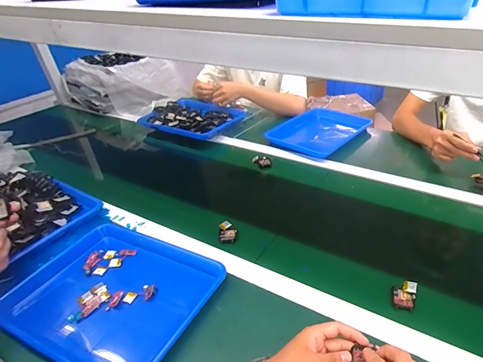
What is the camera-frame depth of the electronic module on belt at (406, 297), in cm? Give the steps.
Edges: (405, 280), (405, 310)
Real size across the line of sight ~ 5.1 cm
Size in pixels = 310 - 280 = 30 px
Focal length ~ 320 px
Depth = focal length * real size / size in pixels = 320 * 5.1 / 30 = 54.4 cm
